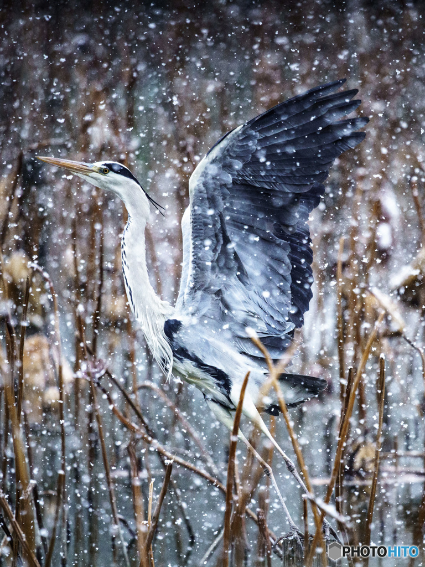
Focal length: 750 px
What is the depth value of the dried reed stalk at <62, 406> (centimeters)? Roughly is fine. ~172cm
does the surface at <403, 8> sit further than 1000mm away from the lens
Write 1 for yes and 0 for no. 1
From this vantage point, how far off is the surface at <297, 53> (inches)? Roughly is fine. ~84in
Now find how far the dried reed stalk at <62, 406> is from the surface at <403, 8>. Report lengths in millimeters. ~1426mm
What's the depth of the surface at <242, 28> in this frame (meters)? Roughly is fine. ~2.14m
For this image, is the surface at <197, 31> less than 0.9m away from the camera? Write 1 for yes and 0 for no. 0
